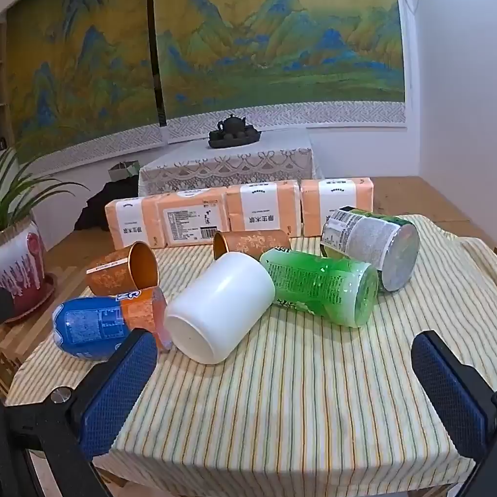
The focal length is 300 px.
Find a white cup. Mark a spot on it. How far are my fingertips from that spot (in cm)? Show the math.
Where the fingertips would meet: pixel (286, 326), depth: about 12.9 cm
White cup: pixel (220, 308), depth: about 24.8 cm
Ahead = object depth - fingertip depth = 24.8 - 12.9 = 11.9 cm
Right of the fingertips: about -5.4 cm
Down from the fingertips: about 1.9 cm
Straight-line distance = sqrt(ahead^2 + right^2 + down^2) = sqrt(11.9^2 + (-5.4)^2 + 1.9^2) = 13.2 cm
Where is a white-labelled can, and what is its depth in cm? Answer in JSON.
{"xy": [372, 244], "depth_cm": 31.0}
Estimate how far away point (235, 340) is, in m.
0.255
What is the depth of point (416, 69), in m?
1.481
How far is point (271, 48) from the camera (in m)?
1.479
